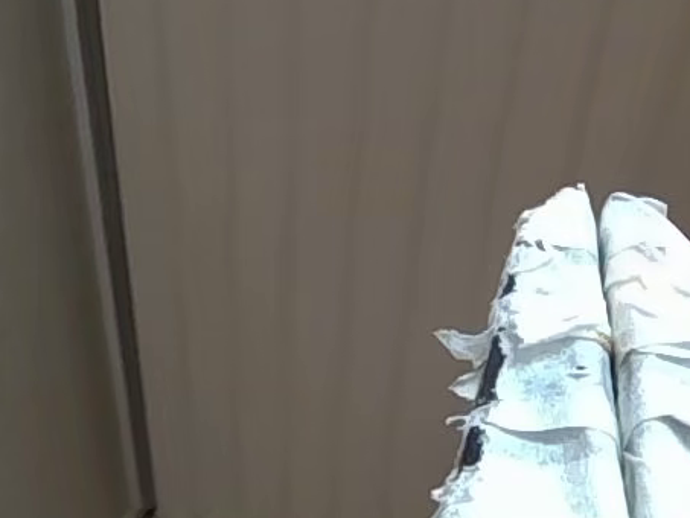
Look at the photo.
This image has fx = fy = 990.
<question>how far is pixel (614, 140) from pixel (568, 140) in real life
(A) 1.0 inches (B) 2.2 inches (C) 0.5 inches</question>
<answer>A</answer>
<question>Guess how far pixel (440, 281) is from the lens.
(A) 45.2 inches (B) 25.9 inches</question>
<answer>B</answer>
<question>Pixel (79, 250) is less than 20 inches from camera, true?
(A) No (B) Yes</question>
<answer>A</answer>
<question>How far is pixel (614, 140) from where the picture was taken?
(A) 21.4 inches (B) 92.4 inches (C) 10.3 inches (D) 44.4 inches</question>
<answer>A</answer>
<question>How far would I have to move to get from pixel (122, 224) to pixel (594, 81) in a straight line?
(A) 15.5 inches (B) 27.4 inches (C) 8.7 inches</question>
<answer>A</answer>
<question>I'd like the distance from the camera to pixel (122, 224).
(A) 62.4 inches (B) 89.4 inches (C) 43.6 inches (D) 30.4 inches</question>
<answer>D</answer>
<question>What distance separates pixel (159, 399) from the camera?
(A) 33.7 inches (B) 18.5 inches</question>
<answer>A</answer>
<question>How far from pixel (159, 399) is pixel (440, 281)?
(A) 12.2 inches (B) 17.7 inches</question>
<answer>A</answer>
